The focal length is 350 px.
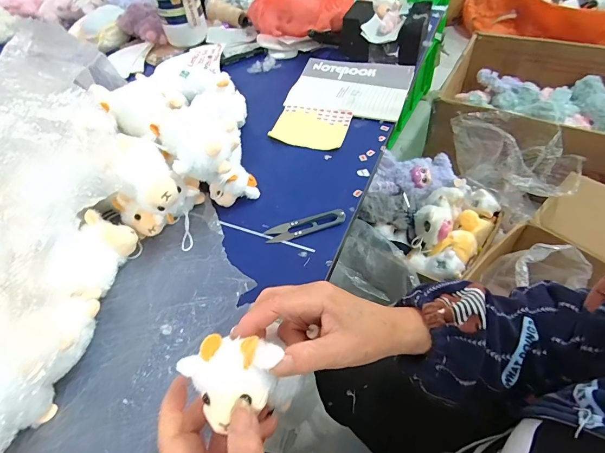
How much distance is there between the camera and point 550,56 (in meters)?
1.199

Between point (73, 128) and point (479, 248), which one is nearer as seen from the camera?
point (73, 128)

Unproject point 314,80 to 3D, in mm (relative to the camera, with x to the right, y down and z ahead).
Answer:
(23, -271, 646)

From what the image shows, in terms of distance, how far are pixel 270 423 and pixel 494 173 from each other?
0.630 metres

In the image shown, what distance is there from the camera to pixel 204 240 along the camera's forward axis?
0.441 metres

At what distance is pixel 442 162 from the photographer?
0.851m

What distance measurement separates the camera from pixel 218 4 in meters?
0.807

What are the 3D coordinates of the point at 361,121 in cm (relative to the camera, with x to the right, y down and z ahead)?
(9.6, -17.2, 57.0)

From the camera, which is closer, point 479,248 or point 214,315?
point 214,315

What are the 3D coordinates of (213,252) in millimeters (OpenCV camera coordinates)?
(-109, 32, 429)

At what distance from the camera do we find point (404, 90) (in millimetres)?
590

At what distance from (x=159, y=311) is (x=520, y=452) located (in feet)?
1.134

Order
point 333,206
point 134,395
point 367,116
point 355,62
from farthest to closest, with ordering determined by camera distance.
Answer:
point 355,62, point 367,116, point 333,206, point 134,395

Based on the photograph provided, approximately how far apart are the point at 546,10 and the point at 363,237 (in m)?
1.349

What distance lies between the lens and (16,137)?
0.323 metres

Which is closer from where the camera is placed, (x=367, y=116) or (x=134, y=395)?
(x=134, y=395)

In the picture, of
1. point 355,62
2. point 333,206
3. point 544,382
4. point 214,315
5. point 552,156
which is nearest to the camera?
point 544,382

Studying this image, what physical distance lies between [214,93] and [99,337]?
0.397 m

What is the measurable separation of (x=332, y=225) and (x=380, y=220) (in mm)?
369

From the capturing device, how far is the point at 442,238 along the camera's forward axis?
73.3 cm

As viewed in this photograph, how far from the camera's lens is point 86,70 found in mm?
520

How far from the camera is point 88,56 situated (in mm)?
518

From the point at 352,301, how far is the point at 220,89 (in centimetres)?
45.6
